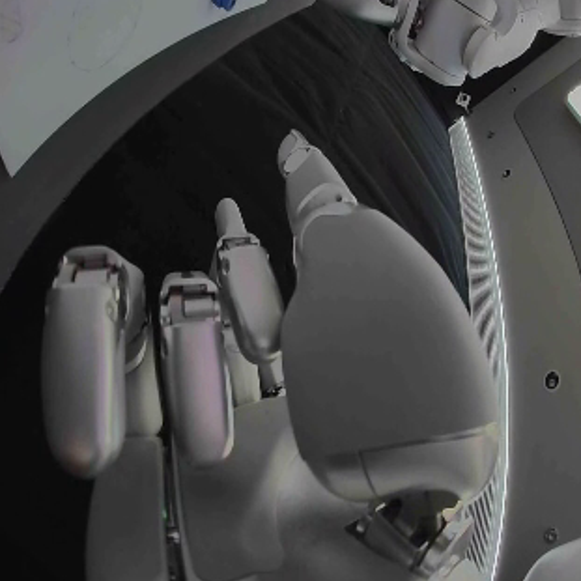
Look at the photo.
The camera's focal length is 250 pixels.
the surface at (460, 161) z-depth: 204.7 centimeters
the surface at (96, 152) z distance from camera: 20.1 centimeters
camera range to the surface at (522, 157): 138.9 centimeters
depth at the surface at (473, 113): 218.5 centimeters
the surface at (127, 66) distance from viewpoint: 15.4 centimeters
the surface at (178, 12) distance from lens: 15.7 centimeters
